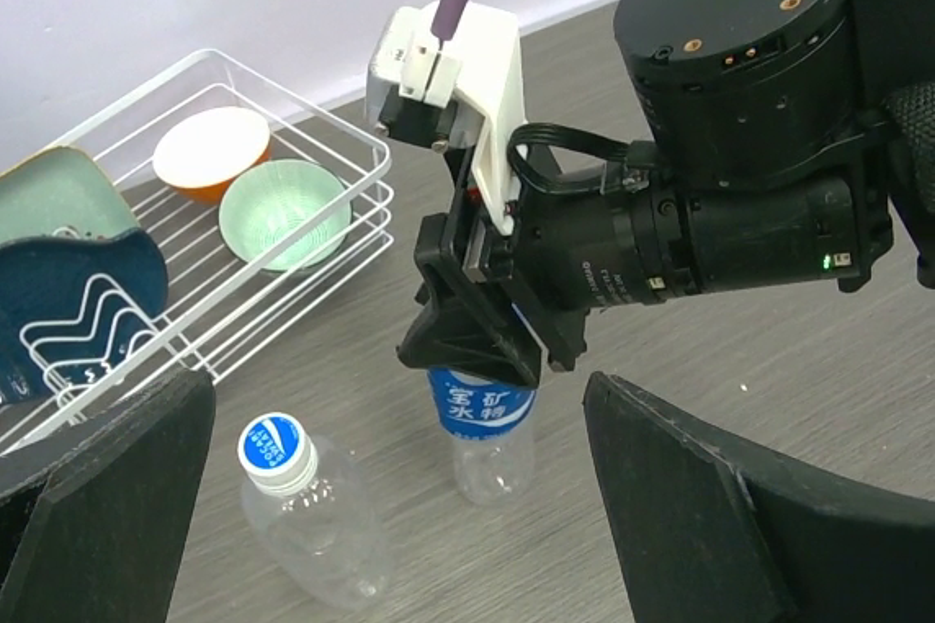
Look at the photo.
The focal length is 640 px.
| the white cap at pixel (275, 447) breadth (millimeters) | 29 |
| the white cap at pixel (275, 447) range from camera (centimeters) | 27 |
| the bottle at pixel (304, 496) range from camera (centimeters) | 29 |
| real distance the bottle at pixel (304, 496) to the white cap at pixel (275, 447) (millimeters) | 33 |
